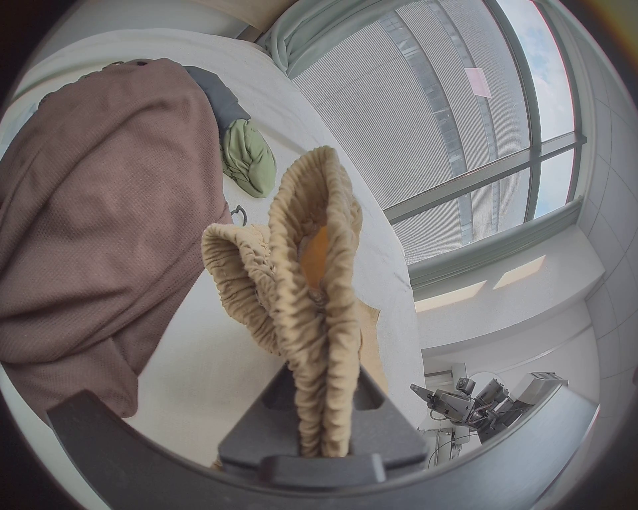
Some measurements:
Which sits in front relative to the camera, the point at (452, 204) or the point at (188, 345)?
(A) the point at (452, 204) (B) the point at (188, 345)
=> B
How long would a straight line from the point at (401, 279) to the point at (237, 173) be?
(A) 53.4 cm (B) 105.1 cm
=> B
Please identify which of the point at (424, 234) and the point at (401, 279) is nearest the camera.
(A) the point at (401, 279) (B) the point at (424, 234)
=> A
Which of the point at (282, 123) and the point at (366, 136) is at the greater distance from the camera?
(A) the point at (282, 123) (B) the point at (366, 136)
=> B
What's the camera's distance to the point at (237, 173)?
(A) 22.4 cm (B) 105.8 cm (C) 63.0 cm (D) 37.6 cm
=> A
